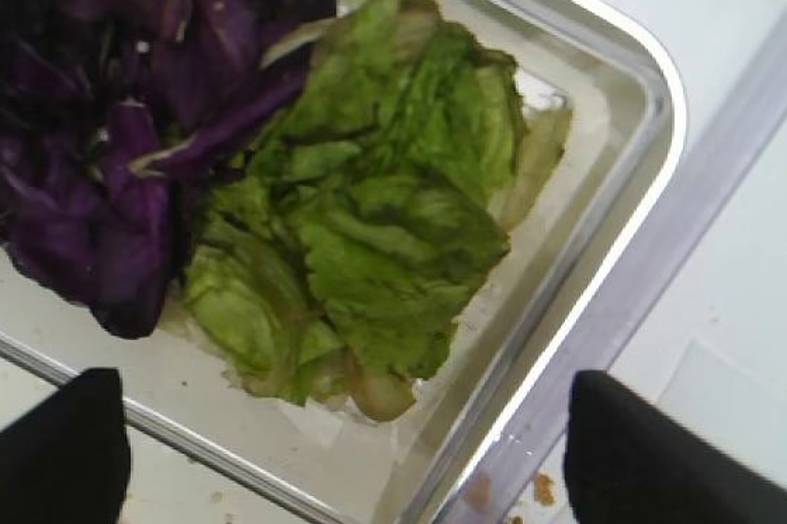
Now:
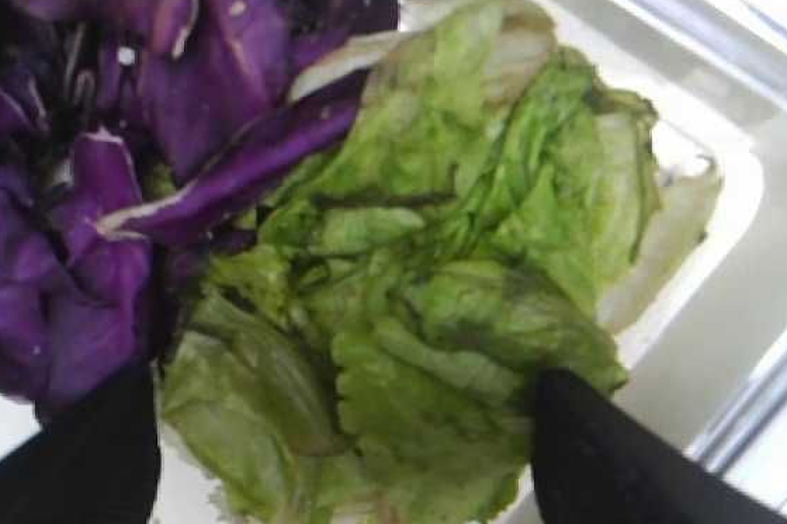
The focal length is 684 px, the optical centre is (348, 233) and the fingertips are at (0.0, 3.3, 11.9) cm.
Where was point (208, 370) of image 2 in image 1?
[216, 266]
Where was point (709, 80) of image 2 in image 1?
[551, 40]
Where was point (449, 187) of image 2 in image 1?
[374, 121]
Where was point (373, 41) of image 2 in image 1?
[317, 24]
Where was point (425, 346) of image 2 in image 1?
[361, 223]
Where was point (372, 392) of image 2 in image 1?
[330, 265]
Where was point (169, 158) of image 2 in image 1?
[178, 116]
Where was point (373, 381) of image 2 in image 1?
[330, 257]
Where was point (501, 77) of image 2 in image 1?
[405, 44]
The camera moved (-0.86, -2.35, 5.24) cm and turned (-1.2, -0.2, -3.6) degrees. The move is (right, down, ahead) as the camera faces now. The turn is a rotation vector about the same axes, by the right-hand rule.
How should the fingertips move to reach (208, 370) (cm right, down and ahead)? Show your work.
In image 1: (216, 266)
Lens distortion: small
With the camera's turn undone = (216, 266) rotated by (1.2, 0.2, 3.6) degrees = (217, 243)
Shift in y = 243 − 370 = -127 px
Pixels from centre = 243 − 233 = 10 px
Depth = (focal length × move down − pixels from centre × move ahead) ÷ shift = (684 × (-2.35) − 10 × 5.24) ÷ (-127) = (-1607.4 − 52.4) ÷ (-127) = -1659.8 ÷ (-127) = 13.1 cm
Right of the camera = (x − centre x) × depth ÷ focal length = (208 − 348) × 13.1 ÷ 684 = -2.7 cm
Down from the camera = (y − centre y) × depth ÷ focal length = (370 − 233) × 13.1 ÷ 684 = 2.6 cm
From the fingertips = (right, down, depth) − fingertips = (-2.7, 2.6, 13.1) − (0.0, 3.3, 11.9) = (-2.7, -0.7, 1.2) cm
Is that point where the fingertips would close? maybe
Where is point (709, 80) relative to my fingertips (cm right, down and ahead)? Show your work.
In image 1: (551, 40)
Lens distortion: small
With the camera's turn undone = (551, 40) rotated by (1.2, 0.2, 3.6) degrees = (567, 38)
Shift in x = 567 − 709 = -142 px
Pixels from centre = 567 − 348 = 219 px
Depth = (focal length × move right − pixels from centre × move ahead) ÷ shift = (684 × (-0.86) − 219 × 5.24) ÷ (-142) = (-588.24 − 1147.56) ÷ (-142) = -1735.8 ÷ (-142) = 12.2 cm
Right of the camera = (x − centre x) × depth ÷ focal length = (709 − 348) × 12.2 ÷ 684 = 6.4 cm
Down from the camera = (y − centre y) × depth ÷ focal length = (80 − 233) × 12.2 ÷ 684 = -2.7 cm
From the fingertips = (right, down, depth) − fingertips = (6.4, -2.7, 12.2) − (0.0, 3.3, 11.9) = (6.4, -6.0, 0.3) cm
Is that point where the fingertips would close? no
